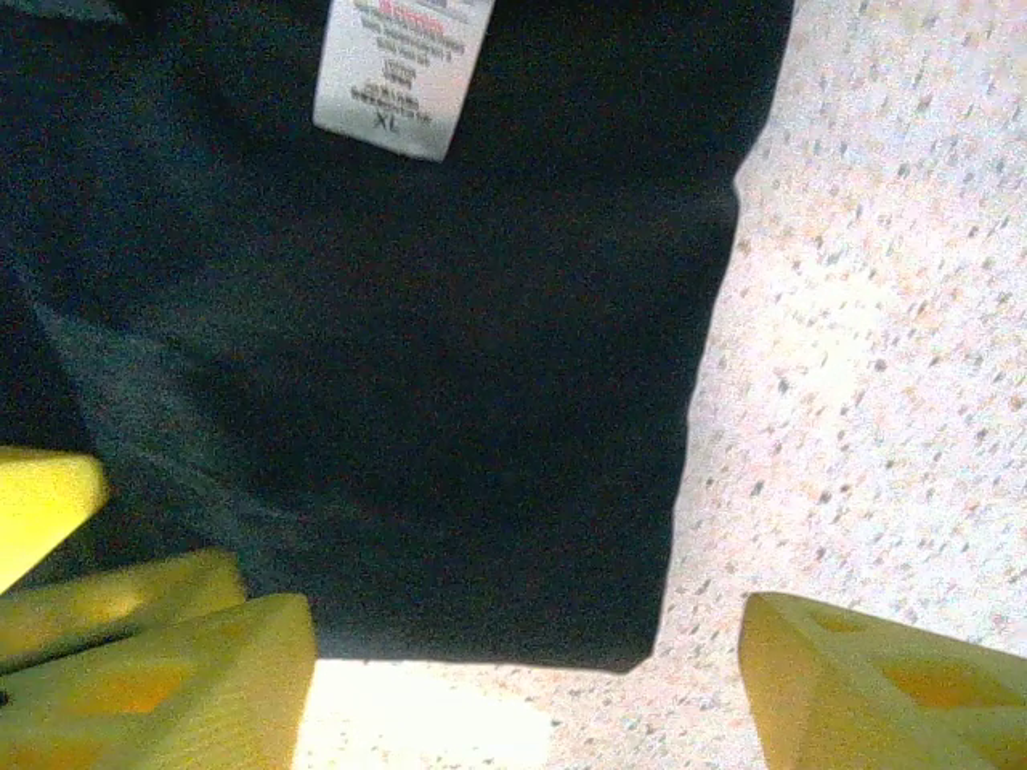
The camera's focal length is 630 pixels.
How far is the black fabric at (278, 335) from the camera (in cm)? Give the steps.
True size ≈ 16.9 cm
Edge pixels: (47, 335), (705, 335)
Size in the image = 705 - 47 = 658 px
Distance = focal length × true size / size in the image = 630 × 16.9 / 658 = 16.2 cm
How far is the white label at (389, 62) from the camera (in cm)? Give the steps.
True size ≈ 3.1 cm
Edge pixels: (325, 46), (469, 82)
Size in the image = √((469 - 325)² + (82 - 46)²) = 148 px
Distance = focal length × true size / size in the image = 630 × 3.1 / 148 = 13.2 cm
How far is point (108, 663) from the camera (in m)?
0.07
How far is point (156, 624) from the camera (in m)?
0.10
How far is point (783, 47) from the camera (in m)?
0.16
